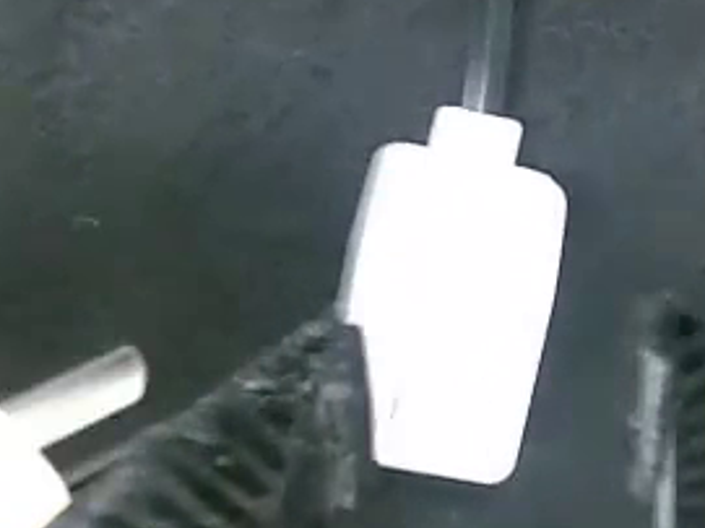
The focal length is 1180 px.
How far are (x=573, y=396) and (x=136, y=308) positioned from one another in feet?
0.248

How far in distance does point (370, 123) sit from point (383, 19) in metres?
0.017

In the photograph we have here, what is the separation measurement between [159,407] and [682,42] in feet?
0.348

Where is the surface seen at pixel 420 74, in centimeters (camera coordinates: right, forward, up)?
(1.1, 18.8, 3.1)

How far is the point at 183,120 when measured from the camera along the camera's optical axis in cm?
19.0

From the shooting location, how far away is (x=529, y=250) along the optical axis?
0.181 meters

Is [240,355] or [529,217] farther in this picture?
[240,355]

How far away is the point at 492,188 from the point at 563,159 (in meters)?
0.019

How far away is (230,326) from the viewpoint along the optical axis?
0.201 m

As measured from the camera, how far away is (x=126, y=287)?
0.198 metres

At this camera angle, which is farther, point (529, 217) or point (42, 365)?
point (42, 365)

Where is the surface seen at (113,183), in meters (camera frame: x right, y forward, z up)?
(-0.039, 0.193, 0.013)

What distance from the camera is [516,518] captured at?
0.210m

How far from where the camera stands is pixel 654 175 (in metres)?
0.192

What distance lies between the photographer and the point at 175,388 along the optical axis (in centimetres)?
20.3

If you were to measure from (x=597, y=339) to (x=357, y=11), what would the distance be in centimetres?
6.9

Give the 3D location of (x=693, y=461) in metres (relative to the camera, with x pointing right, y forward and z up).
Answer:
(0.031, 0.107, -0.018)

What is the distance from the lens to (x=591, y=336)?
200 mm

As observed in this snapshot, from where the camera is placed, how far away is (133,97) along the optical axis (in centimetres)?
18.9

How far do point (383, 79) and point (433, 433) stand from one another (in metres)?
0.057
